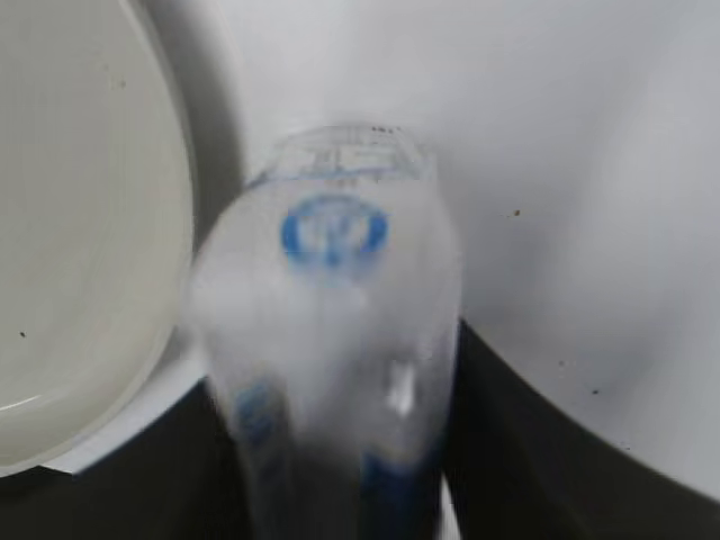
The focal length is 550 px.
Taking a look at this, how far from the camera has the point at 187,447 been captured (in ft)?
0.24

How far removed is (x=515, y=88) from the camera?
153 millimetres

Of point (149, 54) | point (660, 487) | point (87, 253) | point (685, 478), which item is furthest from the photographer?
point (685, 478)

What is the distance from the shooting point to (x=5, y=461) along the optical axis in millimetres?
176

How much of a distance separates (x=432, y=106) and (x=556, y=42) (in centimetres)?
3.6

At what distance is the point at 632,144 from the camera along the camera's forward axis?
0.518 ft

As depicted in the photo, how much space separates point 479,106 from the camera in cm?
15.5

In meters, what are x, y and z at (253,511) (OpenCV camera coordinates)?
(-0.018, 0.043, 0.091)

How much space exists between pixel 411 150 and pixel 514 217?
0.124ft

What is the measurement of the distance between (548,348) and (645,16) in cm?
10.2

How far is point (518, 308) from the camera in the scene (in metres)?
0.18

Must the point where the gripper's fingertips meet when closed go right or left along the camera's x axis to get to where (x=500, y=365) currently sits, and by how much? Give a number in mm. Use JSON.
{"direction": "right", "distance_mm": 25}

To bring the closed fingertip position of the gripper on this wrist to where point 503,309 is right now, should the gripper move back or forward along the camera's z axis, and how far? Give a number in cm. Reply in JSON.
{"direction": "forward", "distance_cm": 5.7}

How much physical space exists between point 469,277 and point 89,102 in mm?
119

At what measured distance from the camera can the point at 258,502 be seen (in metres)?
0.09

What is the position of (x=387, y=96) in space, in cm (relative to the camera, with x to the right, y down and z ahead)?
(0.7, -4.3, 15.4)

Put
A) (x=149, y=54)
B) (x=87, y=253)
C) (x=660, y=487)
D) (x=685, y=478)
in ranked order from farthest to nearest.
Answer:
(x=685, y=478) → (x=87, y=253) → (x=149, y=54) → (x=660, y=487)

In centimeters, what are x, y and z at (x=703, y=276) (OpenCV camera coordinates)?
(10.6, 0.8, 17.2)

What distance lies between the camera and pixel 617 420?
0.19m

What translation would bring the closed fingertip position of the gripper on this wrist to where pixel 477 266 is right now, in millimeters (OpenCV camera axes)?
(37, -20, 51)

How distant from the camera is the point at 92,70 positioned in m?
0.14

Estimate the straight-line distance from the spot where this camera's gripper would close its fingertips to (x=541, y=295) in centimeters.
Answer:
8.1

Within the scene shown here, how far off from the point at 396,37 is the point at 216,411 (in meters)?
0.11

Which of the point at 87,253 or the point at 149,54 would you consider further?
the point at 87,253

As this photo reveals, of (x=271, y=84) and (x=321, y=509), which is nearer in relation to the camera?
(x=321, y=509)

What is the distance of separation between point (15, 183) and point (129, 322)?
4.9 cm

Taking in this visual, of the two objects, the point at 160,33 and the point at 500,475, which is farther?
the point at 160,33
